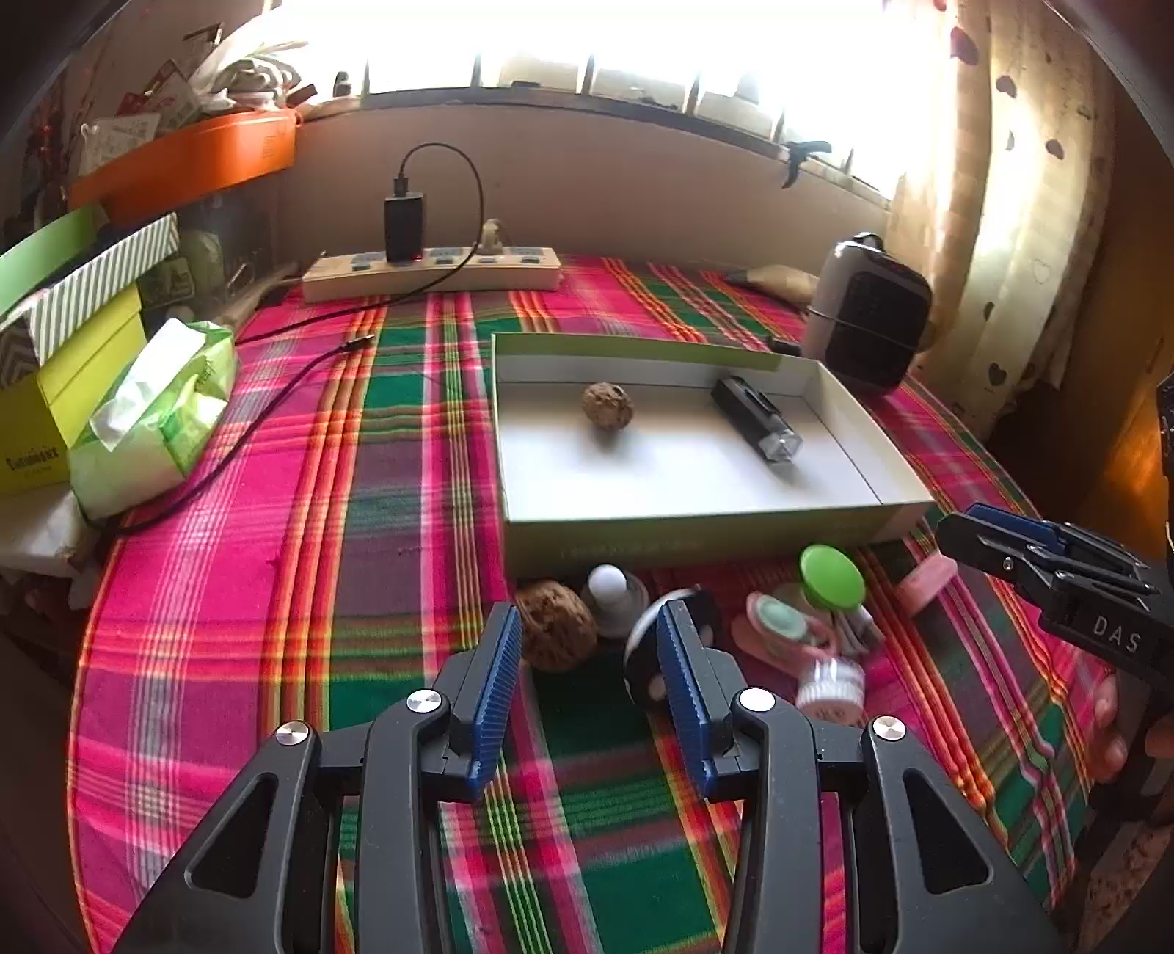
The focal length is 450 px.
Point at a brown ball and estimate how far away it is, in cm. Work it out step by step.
Location: (560, 634)
Edge pixels: (551, 580), (564, 672)
Size in the image = √((564 − 551)² + (672 − 580)²) = 93 px
True size ≈ 3.1 cm
Distance from the camera = focal length × true size / size in the image = 450 × 3.1 / 93 = 15.0 cm
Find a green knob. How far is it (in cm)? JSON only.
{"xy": [833, 584], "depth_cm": 15.9}
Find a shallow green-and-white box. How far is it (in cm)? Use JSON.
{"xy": [670, 492], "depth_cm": 22.5}
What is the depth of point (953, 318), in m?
0.418
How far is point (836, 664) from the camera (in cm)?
14.1
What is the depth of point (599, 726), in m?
0.141
